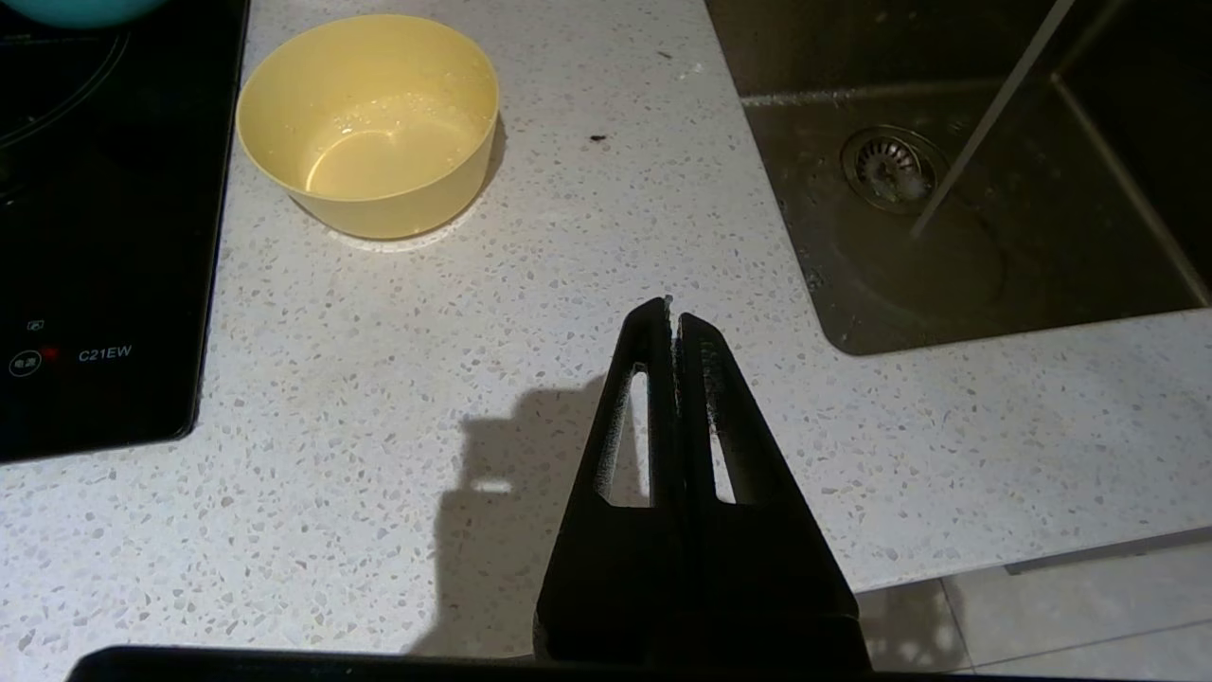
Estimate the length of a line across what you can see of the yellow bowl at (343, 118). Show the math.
True size ≈ 12.3 cm
Endpoints: (242, 98), (491, 148)
Size in the image = √((491 - 242)² + (148 - 98)²) = 254 px
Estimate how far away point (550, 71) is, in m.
0.374
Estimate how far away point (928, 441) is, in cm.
28.8
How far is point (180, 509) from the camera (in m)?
0.257
